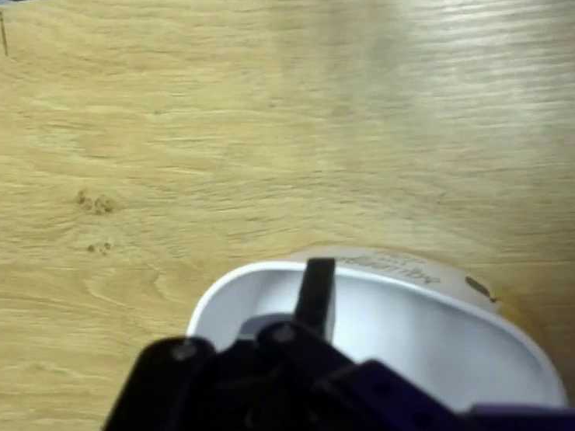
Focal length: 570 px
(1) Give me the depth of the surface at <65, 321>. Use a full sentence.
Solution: The distance between the lens and the surface at <65, 321> is 37.3 centimetres.
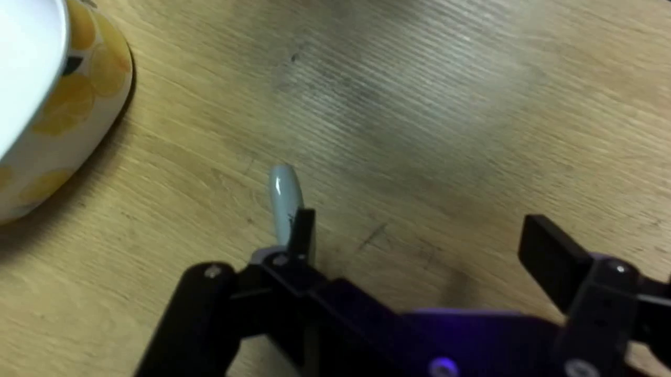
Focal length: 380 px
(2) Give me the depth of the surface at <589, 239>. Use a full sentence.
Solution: The distance between the lens and the surface at <589, 239> is 22.1 centimetres.
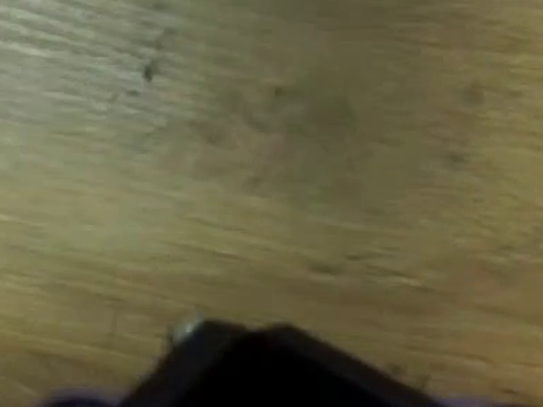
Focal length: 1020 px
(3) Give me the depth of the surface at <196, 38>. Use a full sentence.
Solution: The distance between the lens and the surface at <196, 38> is 28.2 centimetres.
